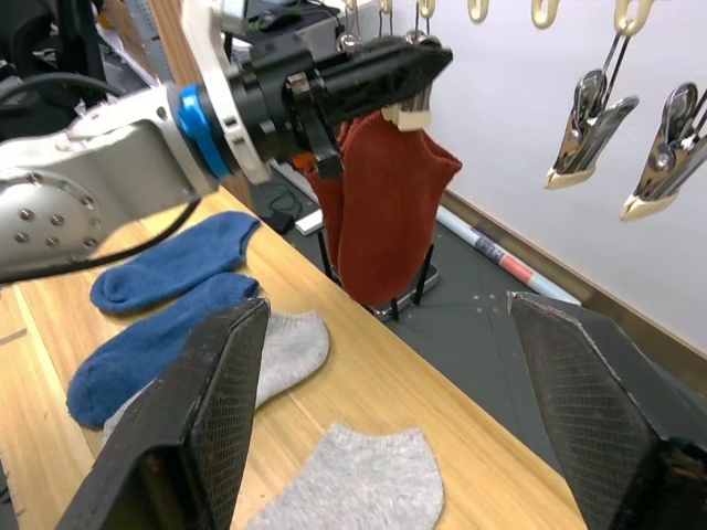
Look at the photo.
Point <217, 432> — depth (cm)? Leave out the unit.
6.8
I need to know: is point <200, 447> nearer the camera than point <71, 445> is?
yes
From where the camera sits, does point <310, 335> lie nearer than point <148, 189>?
no
how about point <133, 358>, is it farther than 60 cm from the camera
no
